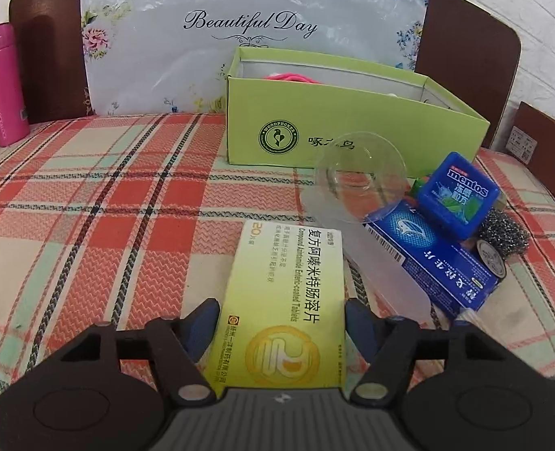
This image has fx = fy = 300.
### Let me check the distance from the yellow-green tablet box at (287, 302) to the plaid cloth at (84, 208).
Between the yellow-green tablet box at (287, 302) and the plaid cloth at (84, 208), the distance is 191 millimeters.

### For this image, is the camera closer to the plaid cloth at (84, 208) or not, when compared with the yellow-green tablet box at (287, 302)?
Nope

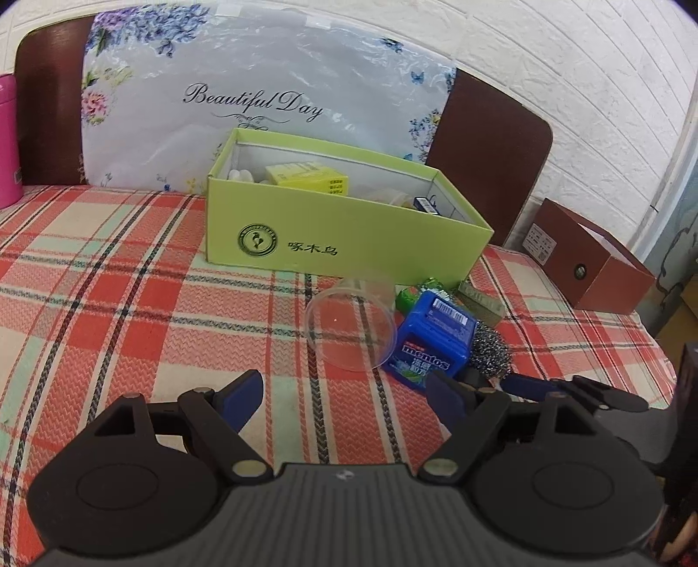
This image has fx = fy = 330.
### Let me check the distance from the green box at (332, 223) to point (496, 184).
Between the green box at (332, 223) and point (496, 184), the distance is 324 millimeters.

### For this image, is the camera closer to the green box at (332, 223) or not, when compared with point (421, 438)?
Nope

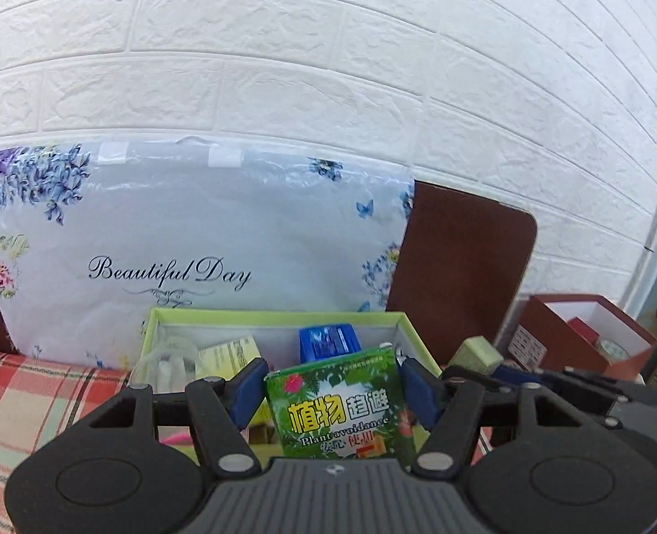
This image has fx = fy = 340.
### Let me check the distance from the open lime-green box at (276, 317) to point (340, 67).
Between the open lime-green box at (276, 317) and point (340, 67), the distance is 257 millimeters.

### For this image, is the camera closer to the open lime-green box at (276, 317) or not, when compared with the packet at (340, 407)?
Nope

